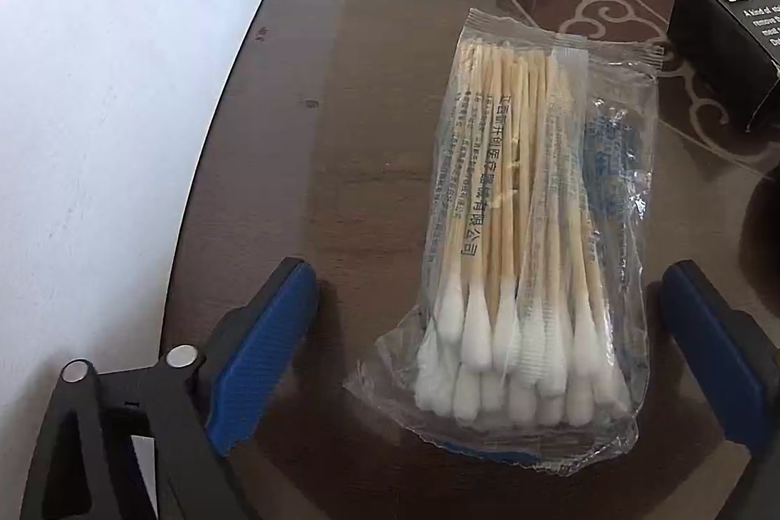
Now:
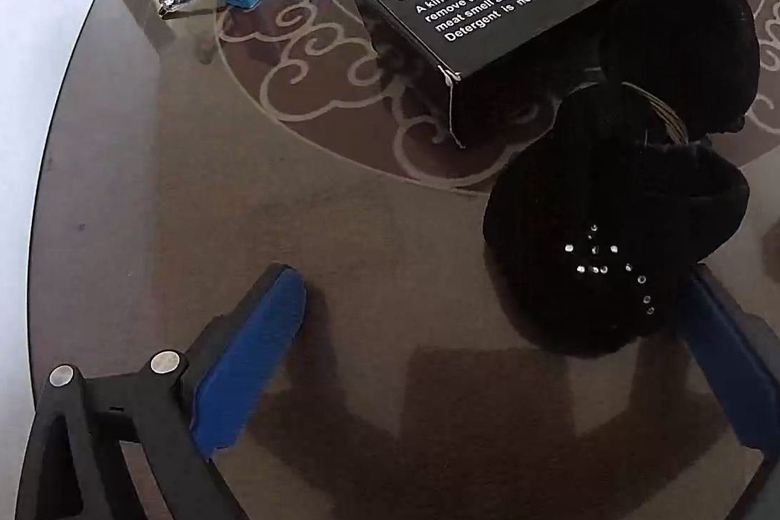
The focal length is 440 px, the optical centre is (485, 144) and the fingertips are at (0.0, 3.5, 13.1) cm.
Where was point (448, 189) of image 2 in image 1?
[735, 162]
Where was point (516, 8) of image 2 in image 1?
out of view
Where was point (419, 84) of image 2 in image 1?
[715, 73]
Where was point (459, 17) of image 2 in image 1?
[775, 30]
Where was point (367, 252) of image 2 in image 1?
[675, 204]
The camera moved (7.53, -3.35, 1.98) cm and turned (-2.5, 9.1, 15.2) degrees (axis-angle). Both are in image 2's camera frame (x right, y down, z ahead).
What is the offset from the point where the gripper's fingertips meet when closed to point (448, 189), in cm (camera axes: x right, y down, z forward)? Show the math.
Same point in image 1: (735, 162)
Lens distortion: too large to triangulate
Estimated depth: about 13.0 cm
Right of the camera = (x - centre x) * depth / focal length = (448 - 485) * 13.0 / 440 = -1.1 cm
Down from the camera = (y - centre y) * depth / focal length = (189 - 144) * 13.0 / 440 = 1.3 cm
From the fingertips = (right, down, depth) - fingertips = (-1.1, 1.3, 13.0) - (0.0, 3.5, 13.1) = (-1.1, -2.2, -0.1) cm
Between the fingers? no
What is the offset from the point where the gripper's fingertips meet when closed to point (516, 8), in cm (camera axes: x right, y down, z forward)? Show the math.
Same point in image 1: out of view, so can't triangulate
Estimated depth: about 12.2 cm
Right of the camera = (x - centre x) * depth / focal length = (516 - 485) * 12.2 / 440 = 0.9 cm
Down from the camera = (y - centre y) * depth / focal length = (8 - 144) * 12.2 / 440 = -3.8 cm
From the fingertips = (right, down, depth) - fingertips = (0.9, -3.8, 12.2) - (0.0, 3.5, 13.1) = (0.9, -7.3, -0.9) cm
Between the fingers? no
